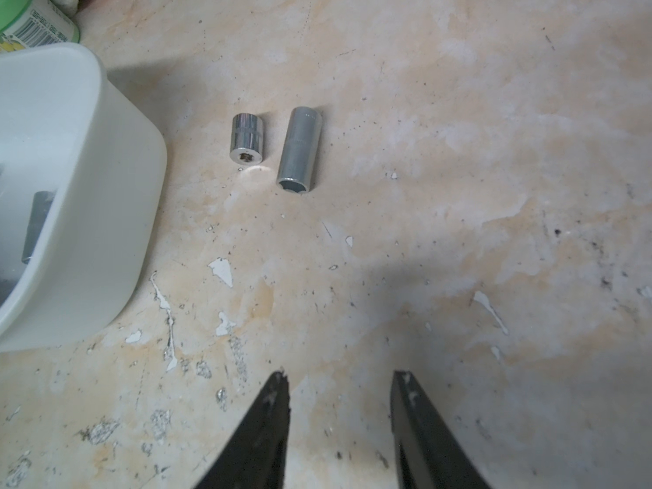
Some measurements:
the short socket at (246,126) physical width: 2 cm
depth to the short socket at (246,126): 18 cm
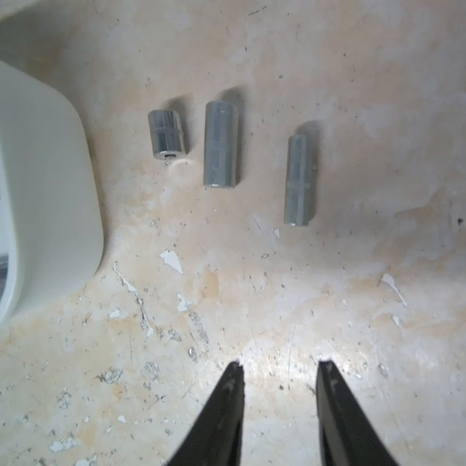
the taller socket at (220,119) physical width: 2 cm
depth to the taller socket at (220,119): 15 cm
